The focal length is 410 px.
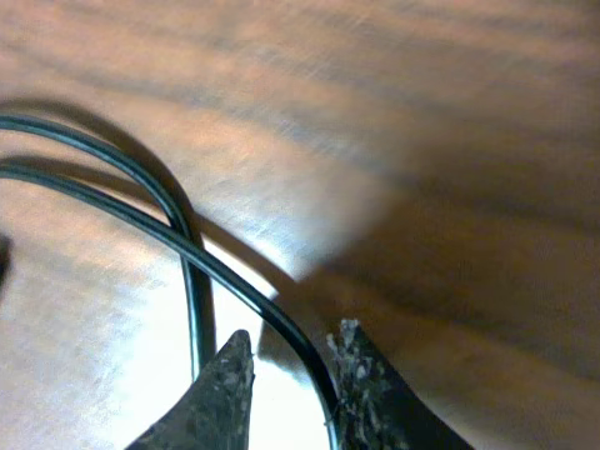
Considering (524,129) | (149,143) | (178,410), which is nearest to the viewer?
(178,410)

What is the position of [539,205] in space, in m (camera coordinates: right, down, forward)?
(0.049, -0.004, 0.084)

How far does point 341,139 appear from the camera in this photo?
92mm

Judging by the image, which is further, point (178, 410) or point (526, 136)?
point (526, 136)

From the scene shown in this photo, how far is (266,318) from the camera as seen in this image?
0.098 m

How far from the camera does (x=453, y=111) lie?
86 millimetres

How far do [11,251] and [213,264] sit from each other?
6.8cm

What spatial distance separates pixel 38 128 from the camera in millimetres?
109

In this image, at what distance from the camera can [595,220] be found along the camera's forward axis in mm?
82

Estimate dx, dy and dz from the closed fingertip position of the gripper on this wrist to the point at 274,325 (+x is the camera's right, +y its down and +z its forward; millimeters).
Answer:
(-4, -10, 3)

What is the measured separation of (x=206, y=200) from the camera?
10.2cm

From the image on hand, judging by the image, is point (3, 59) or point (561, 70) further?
point (3, 59)

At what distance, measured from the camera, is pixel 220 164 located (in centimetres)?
10.0

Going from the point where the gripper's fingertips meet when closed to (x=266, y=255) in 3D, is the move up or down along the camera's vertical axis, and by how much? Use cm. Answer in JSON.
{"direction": "up", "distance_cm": 2.7}

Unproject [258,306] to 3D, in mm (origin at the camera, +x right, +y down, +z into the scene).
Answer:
(-10, 20, 98)

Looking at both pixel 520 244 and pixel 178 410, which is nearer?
pixel 178 410

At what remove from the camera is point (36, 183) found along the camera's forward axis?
0.367ft

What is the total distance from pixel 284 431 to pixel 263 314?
0.033 meters

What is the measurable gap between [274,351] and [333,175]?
4.6 cm

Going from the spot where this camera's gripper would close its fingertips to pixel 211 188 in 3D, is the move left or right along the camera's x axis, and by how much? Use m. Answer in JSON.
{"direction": "left", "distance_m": 0.019}

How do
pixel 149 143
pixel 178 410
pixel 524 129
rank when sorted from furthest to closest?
pixel 149 143 → pixel 524 129 → pixel 178 410

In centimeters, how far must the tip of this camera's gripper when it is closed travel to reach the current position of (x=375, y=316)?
2.4

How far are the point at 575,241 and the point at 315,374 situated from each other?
0.063m

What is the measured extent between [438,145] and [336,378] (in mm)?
59

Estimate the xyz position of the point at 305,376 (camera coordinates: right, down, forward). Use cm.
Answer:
(0.1, 3.8, 10.1)

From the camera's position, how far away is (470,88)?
85 mm

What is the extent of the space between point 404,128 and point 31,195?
104 millimetres
